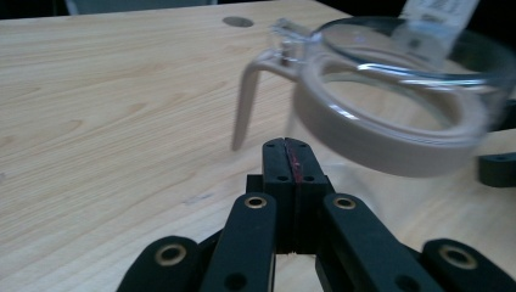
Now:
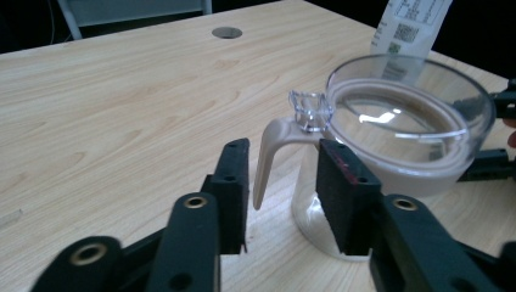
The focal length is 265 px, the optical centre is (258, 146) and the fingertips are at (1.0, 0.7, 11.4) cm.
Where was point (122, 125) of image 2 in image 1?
[125, 98]
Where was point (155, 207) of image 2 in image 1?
[157, 181]
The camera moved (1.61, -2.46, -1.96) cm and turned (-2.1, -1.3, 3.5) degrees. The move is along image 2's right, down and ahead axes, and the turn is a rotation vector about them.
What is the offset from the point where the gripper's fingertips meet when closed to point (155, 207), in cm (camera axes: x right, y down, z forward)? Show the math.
Same point in image 1: (157, 181)
Lens distortion: small
Corrected for the turn = (157, 181) rotated by (2.1, 1.3, -3.5) degrees = (166, 177)
Shift in y = 177 - 207 = -30 px
Pixels from centre = 177 - 146 = 31 px
Depth = (focal length * move down - pixels from centre * move ahead) / shift = (265 * (-2.46) - 31 * (-1.96)) / (-30) = (-651.9 - (-60.76)) / (-30) = -591.14 / (-30) = 19.7 cm
Right of the camera = (x - centre x) * depth / focal length = (155 - 258) * 19.7 / 265 = -7.7 cm
Down from the camera = (y - centre y) * depth / focal length = (207 - 146) * 19.7 / 265 = 4.5 cm
Offset = (right, down, depth) - fingertips = (-7.7, 4.5, 19.7) - (1.0, 0.7, 11.4) = (-8.7, 3.8, 8.3) cm
Would the fingertips close on that exact spot? no
